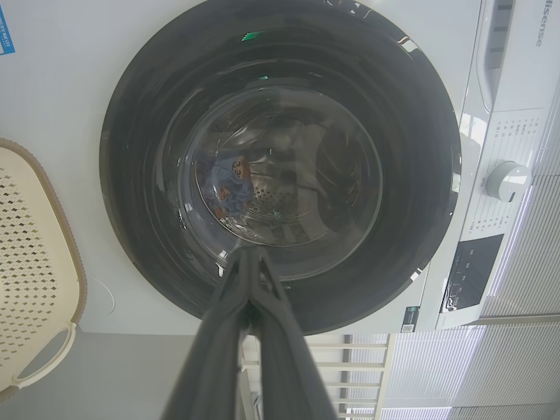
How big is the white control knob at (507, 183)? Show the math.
True size ≈ 4.9 cm
Edge pixels: (500, 199), (517, 164)
Size in the image = sqrt((517 - 500)^2 + (199 - 164)^2) = 39 px
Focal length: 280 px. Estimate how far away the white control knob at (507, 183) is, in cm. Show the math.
Distance from the camera = focal length * true size / size in the image = 280 * 4.9 / 39 = 35.2 cm
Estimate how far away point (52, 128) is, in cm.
39.3
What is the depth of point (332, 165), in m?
0.406
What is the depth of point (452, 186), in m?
0.342
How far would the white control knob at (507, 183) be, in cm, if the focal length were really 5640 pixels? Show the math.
Distance from the camera = focal length * true size / size in the image = 5640 * 4.9 / 39 = 708.6 cm
